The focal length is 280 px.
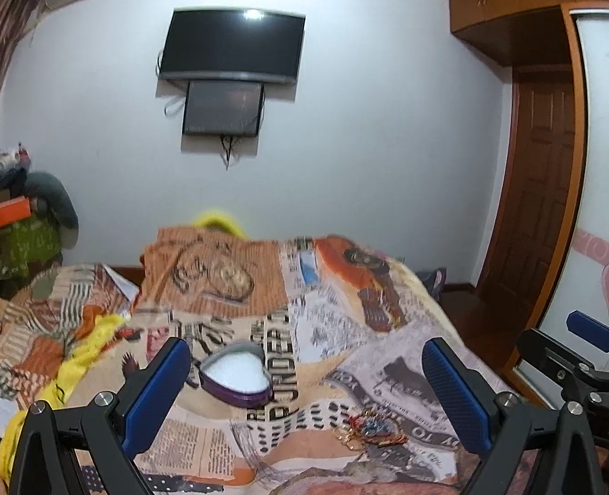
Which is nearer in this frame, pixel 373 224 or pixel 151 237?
pixel 151 237

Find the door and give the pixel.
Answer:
(541, 187)

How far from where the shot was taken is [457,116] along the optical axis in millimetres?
1608

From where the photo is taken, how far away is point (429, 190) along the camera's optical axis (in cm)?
174.8

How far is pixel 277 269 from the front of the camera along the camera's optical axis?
2.726 feet

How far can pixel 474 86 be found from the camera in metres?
1.552

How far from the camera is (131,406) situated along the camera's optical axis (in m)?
0.061

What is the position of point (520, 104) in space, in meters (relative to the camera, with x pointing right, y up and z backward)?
(1.711, 1.173, -1.485)

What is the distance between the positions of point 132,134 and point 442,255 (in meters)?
2.247

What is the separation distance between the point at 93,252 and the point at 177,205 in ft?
2.132

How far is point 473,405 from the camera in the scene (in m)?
0.064

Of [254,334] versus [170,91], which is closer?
[254,334]

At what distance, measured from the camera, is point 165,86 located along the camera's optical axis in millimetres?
1178

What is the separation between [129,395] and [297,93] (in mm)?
1578

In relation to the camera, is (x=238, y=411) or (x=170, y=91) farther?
(x=170, y=91)

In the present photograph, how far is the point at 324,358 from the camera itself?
1.344 feet

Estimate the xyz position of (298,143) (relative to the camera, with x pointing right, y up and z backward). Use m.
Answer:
(-0.033, 0.575, -1.464)

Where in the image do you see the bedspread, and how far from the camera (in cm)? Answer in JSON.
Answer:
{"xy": [350, 331], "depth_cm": 46.2}

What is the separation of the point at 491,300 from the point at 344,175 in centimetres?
154.5

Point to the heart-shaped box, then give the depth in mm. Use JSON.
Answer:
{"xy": [235, 378], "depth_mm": 334}
